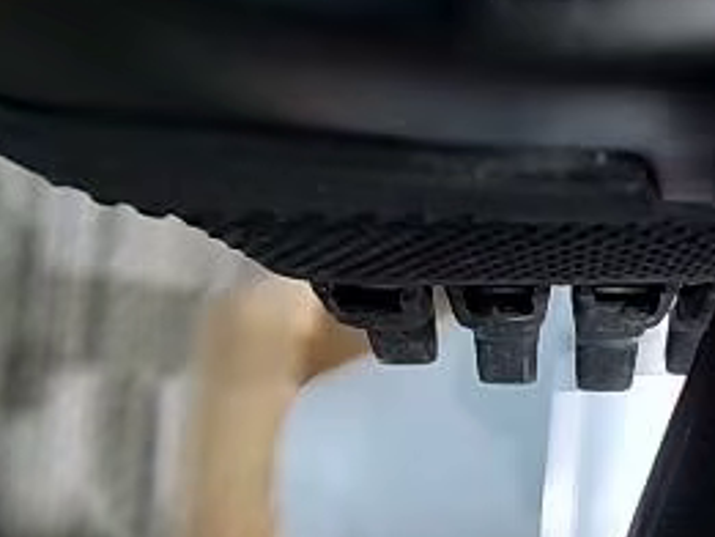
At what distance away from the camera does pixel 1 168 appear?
2.069 ft

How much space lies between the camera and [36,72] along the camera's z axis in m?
0.073

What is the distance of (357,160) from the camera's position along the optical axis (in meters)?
0.075

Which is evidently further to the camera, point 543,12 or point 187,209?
point 187,209

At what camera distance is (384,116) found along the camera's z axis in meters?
0.069

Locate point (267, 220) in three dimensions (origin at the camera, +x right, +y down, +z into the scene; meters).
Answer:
(-0.009, -0.005, 0.101)

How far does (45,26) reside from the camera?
69 millimetres

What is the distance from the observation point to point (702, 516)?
0.260 feet

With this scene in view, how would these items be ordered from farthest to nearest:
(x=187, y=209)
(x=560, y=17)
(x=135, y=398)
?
(x=135, y=398), (x=187, y=209), (x=560, y=17)

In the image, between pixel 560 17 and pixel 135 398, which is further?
pixel 135 398

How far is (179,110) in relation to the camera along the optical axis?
73 mm

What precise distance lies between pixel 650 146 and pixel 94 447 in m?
0.617

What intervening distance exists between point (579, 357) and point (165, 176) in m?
0.115

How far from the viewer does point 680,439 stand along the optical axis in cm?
8.3

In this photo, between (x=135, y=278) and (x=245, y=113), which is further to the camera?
(x=135, y=278)

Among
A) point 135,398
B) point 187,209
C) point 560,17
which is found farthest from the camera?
point 135,398

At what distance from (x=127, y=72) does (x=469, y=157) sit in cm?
2.6

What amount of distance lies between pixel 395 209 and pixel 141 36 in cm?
2.5

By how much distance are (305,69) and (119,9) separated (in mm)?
12

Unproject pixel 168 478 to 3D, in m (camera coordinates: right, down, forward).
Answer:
(-0.137, 0.157, 0.651)

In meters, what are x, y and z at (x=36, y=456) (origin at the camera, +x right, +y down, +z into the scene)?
(-0.210, 0.130, 0.617)

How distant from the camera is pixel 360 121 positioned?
70 mm

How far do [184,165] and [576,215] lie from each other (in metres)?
0.034
